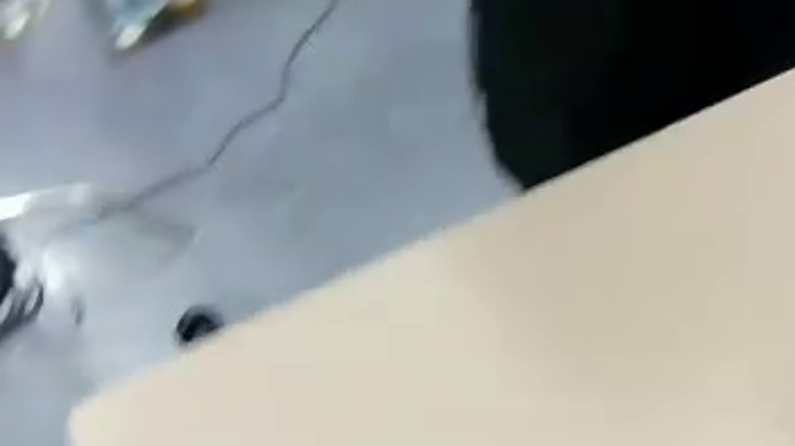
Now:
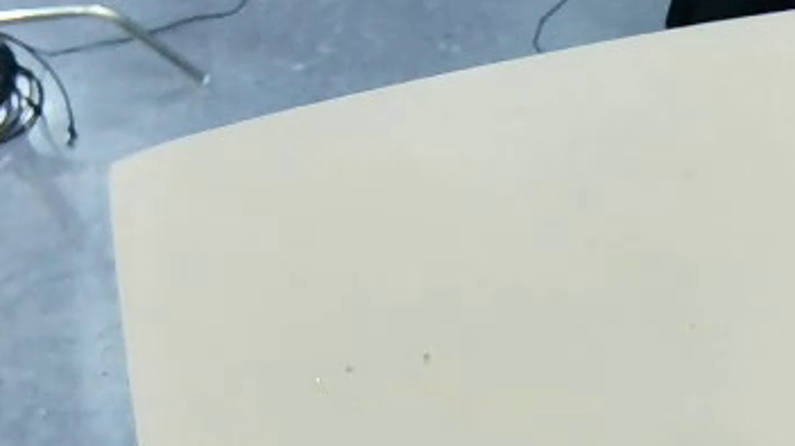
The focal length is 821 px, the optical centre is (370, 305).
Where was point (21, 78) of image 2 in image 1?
[19, 265]
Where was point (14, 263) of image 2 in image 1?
out of view
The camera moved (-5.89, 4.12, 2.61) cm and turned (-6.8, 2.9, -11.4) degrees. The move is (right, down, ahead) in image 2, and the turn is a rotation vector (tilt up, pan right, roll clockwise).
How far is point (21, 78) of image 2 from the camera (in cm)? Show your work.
In image 1: (19, 265)
Lens distortion: too large to triangulate
Depth ≈ 159.5 cm
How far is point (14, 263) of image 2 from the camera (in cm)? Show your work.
In image 1: out of view, so can't triangulate
Depth ≈ 146.0 cm
